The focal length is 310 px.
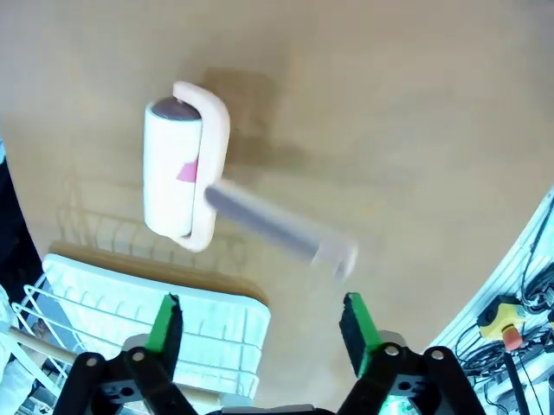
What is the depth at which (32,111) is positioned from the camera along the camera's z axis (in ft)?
0.743

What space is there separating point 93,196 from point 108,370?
10.11 inches

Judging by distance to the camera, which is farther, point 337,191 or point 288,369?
point 288,369

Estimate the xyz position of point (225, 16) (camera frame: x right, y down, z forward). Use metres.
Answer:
(-0.035, -0.134, 0.182)

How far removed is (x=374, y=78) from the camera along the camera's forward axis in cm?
20.3

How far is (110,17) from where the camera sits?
0.584 feet

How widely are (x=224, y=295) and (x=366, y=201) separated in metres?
0.184

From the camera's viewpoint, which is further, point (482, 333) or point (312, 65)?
point (482, 333)

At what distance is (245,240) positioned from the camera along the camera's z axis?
31.5 centimetres

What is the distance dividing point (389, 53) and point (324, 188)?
12.6cm

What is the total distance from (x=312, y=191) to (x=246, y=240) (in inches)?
3.52

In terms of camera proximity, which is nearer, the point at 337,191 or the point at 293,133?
the point at 293,133

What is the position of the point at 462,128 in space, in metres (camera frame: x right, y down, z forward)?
(0.151, -0.070, 0.218)

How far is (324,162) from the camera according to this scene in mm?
252

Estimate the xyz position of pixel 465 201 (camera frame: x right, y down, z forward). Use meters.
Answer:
(0.180, -0.012, 0.262)

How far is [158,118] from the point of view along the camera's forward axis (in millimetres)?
184

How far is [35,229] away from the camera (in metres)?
0.333

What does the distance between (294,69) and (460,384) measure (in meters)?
0.207

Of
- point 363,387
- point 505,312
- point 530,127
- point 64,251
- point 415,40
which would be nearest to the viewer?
point 363,387

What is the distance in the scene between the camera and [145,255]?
341mm

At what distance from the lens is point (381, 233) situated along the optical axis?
29.5 centimetres

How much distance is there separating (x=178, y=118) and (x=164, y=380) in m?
0.156

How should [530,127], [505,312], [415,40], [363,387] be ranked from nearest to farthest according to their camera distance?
[363,387]
[415,40]
[530,127]
[505,312]
